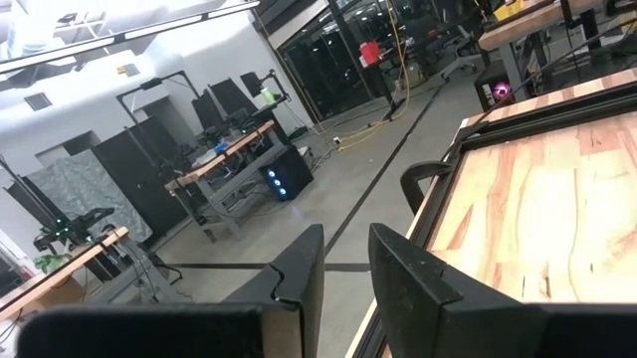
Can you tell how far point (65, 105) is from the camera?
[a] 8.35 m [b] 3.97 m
[b]
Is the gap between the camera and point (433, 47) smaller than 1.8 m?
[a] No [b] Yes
[a]
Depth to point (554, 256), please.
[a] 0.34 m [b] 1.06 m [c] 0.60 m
[a]
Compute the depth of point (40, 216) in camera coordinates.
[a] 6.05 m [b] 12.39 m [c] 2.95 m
[c]
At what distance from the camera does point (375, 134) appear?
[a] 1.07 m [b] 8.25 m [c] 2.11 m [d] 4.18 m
[d]
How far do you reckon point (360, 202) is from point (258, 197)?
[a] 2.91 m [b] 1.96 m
[b]
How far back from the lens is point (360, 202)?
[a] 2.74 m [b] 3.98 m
[a]
